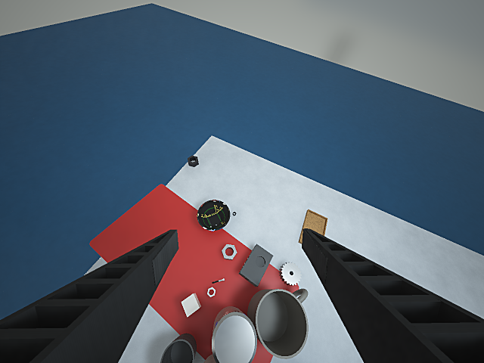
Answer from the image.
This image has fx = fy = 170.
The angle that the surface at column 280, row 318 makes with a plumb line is 90°.
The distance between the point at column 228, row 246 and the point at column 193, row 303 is 13 cm.
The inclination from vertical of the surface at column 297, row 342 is 0°.
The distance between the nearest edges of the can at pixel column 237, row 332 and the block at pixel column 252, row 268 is 5 cm.
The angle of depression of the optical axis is 56°.
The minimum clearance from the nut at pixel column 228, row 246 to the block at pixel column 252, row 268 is 3 cm.
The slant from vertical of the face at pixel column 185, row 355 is 90°.
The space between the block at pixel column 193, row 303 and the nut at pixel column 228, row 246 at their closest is 9 cm.
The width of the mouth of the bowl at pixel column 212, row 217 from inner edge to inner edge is 8 cm.
